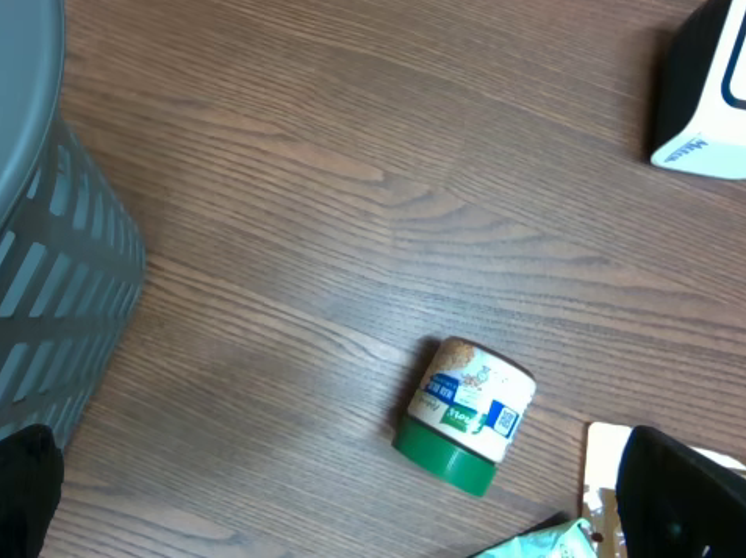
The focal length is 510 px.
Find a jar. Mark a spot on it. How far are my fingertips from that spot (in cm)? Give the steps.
Where the fingertips would meet: pixel (311, 457), depth ≈ 9.5 cm
Jar: pixel (459, 427), depth ≈ 30.6 cm
Forward = object depth − fingertip depth = 30.6 − 9.5 = 21.1 cm
Right of the fingertips ≈ 8.7 cm
Down from the fingertips ≈ 5.6 cm
Straight-line distance = √(forward² + right² + down²) = √(21.1² + 8.7² + 5.6²) = 23.5 cm
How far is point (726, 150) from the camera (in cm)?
36.1
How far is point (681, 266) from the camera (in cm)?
39.3
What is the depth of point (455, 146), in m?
0.395
